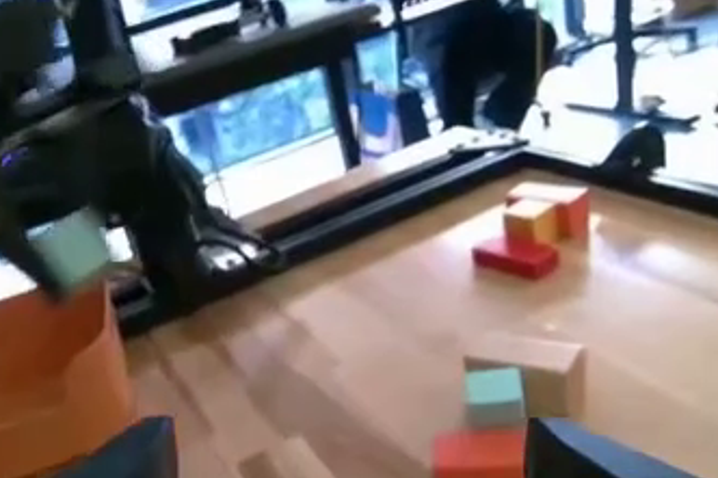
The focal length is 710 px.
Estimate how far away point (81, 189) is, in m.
0.365
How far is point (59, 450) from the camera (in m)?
0.454
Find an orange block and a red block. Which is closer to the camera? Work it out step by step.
Orange block: pixel (479, 455), depth ≈ 36.1 cm
Red block: pixel (526, 258), depth ≈ 52.6 cm
Compare the depths: 36.1 < 52.6
Closer to the camera: orange block
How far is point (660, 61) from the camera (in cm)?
358.8
